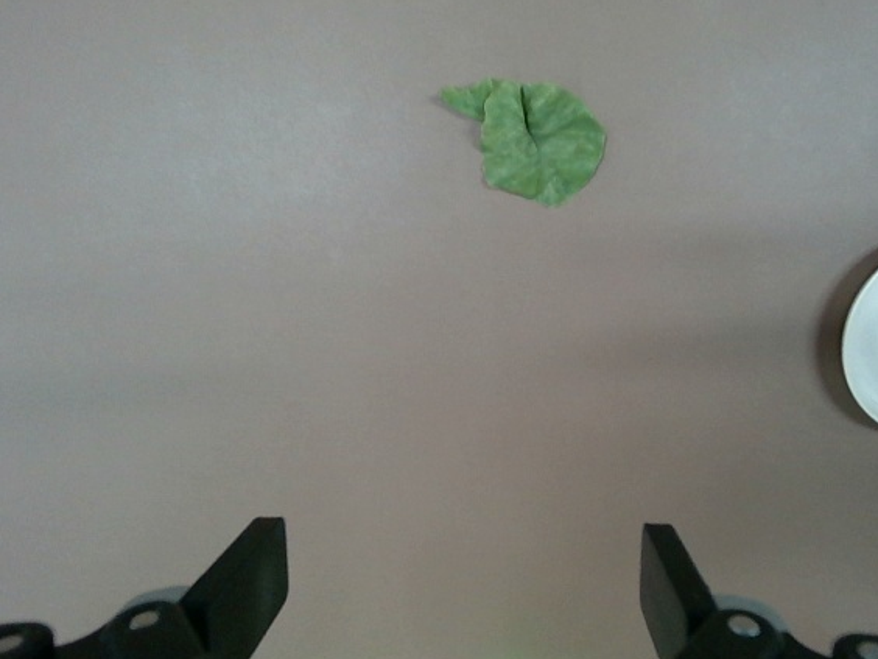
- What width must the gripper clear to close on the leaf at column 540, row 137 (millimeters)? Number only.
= 99
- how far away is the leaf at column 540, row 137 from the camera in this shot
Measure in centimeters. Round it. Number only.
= 53
